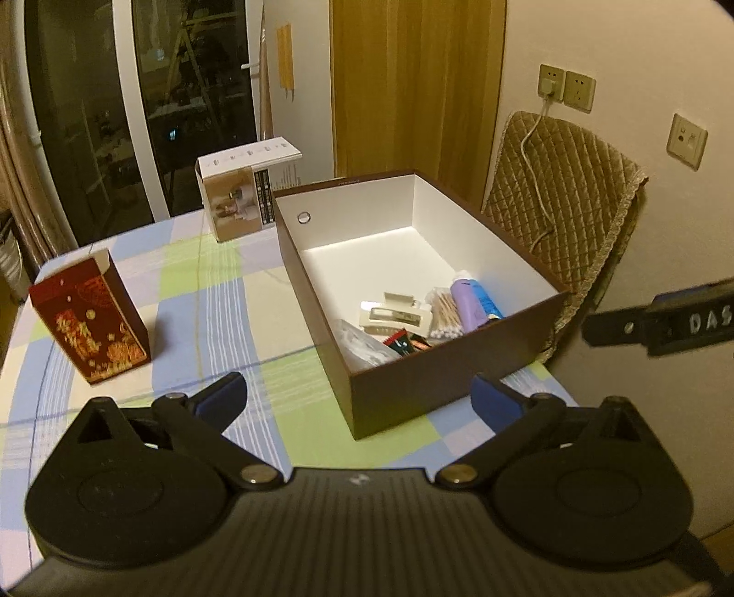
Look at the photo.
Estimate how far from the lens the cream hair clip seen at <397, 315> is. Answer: The camera is 411 mm from the cream hair clip seen at <397, 315>.
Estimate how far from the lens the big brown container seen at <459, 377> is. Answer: The camera is 314 mm from the big brown container seen at <459, 377>.
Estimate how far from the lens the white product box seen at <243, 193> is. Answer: The camera is 557 mm from the white product box seen at <243, 193>.
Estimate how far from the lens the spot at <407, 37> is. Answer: The camera is 626 mm from the spot at <407, 37>.
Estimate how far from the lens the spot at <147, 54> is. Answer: The camera is 1121 mm from the spot at <147, 54>.
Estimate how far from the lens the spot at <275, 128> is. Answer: The camera is 1302 mm from the spot at <275, 128>.
